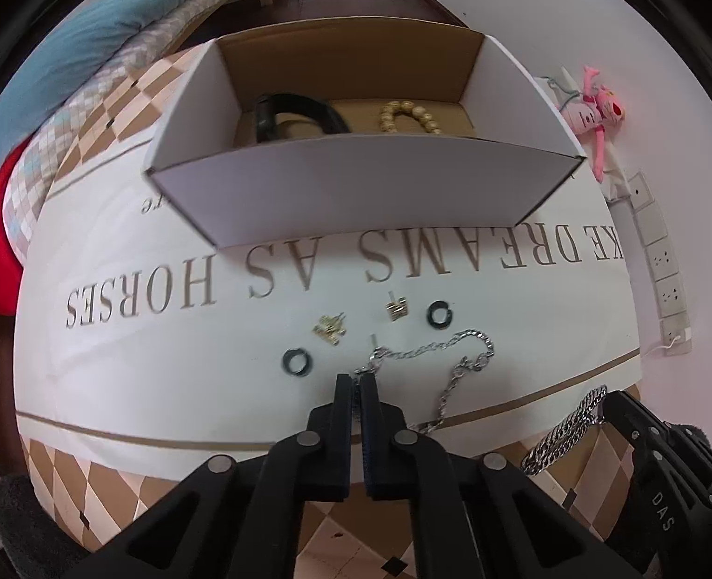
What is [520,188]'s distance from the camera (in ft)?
0.369

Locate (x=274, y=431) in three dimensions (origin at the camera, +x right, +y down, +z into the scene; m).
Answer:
(-0.039, 0.067, 0.119)

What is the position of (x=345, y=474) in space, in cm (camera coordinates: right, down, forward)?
(-0.3, 4.9, 6.5)

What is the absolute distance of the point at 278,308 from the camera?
13.6 cm

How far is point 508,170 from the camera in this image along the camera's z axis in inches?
3.90

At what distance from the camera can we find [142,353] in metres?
0.126

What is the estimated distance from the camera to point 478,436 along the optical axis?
12.1 centimetres

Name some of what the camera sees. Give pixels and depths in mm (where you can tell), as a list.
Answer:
- open white box [351,196]: 115 mm
- beaded bracelet [409,115]
- thin silver chain [486,342]
- black bangle [302,109]

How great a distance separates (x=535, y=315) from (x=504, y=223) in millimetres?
56

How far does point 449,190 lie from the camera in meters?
0.115

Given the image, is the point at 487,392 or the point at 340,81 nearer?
the point at 487,392

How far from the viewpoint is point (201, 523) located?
4.0 cm

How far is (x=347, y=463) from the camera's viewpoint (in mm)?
69

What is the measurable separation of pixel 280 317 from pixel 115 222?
15.4 cm

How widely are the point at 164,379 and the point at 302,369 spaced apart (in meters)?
0.079

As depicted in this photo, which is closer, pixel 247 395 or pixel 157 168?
pixel 157 168

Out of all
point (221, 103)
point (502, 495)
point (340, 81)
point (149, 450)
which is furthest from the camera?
point (340, 81)

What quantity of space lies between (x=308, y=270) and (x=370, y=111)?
0.125 meters
